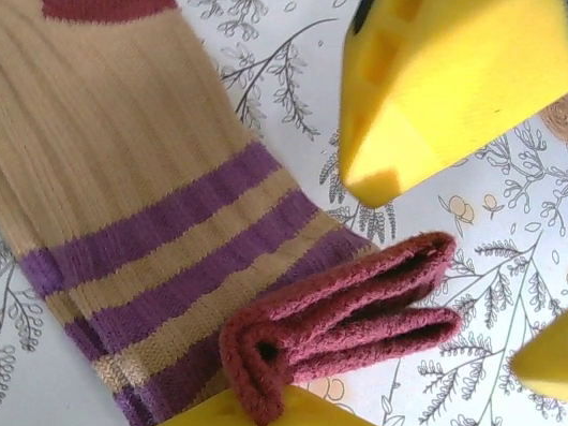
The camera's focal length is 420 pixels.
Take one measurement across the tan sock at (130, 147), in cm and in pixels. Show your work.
Physical size ≈ 8.5 cm
Edges: (5, 236), (221, 84)
Size in the image = √((221 − 5)² + (236 − 84)²) = 264 px
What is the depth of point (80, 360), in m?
0.112
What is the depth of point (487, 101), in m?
0.084
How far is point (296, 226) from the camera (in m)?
0.136
